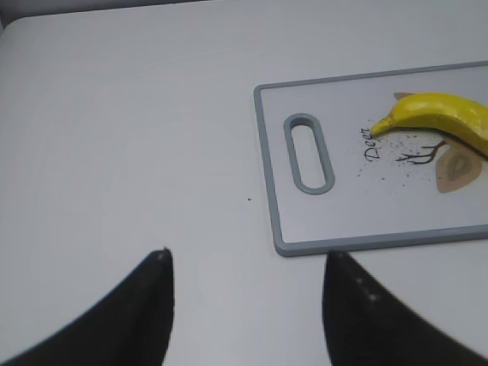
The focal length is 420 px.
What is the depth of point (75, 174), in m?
0.444
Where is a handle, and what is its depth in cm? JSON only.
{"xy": [304, 119], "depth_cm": 46.5}
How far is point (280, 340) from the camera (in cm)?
32.6
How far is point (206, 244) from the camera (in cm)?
38.2
